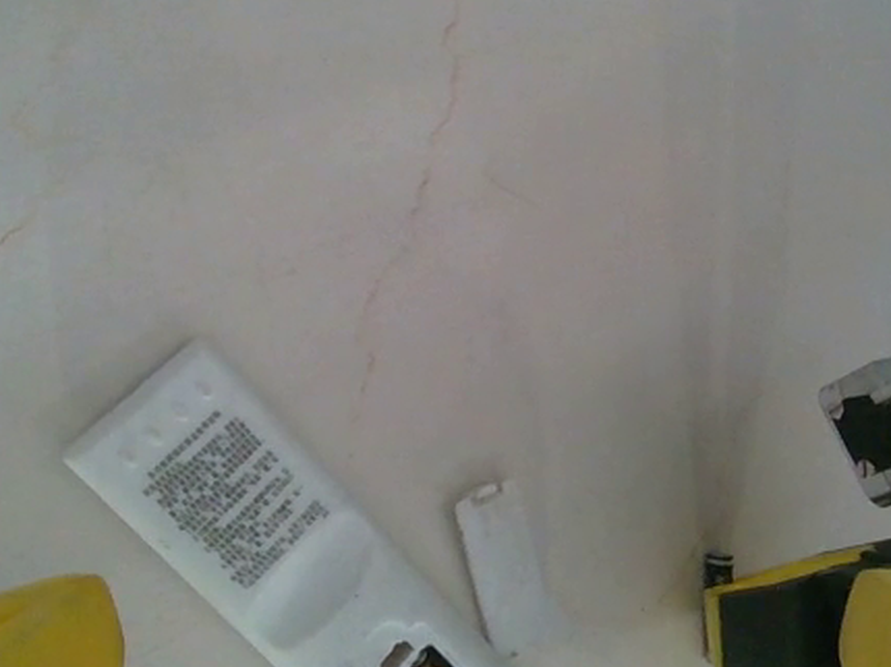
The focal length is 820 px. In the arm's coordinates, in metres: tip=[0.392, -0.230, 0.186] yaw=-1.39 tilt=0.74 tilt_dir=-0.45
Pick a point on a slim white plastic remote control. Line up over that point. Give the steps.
Slim white plastic remote control: pixel (197, 467)
Spot straight below the gripper: (223, 502)
Offset right in the image ≈ -0.007 m
Offset up in the image ≈ 0.010 m
Image right, in the arm's axes = (cos(yaw), sin(yaw)) = (cos(-1.39), sin(-1.39)) = (0.180, -0.984)
Image up, in the arm's axes = (-sin(yaw), cos(yaw)) = (0.984, 0.180)
Move = offset right × image right + offset up × image up = -0.007 × (0.180, -0.984) + 0.010 × (0.984, 0.180) = (0.009, 0.009) m
New position = tip + move = (0.392, -0.230) + (0.009, 0.009) = (0.401, -0.221) m
Length of the move = √(0.009² + 0.009²) = 0.013 m
Lined up already (within 0.02 m)? 0.013 < 0.02, so yes
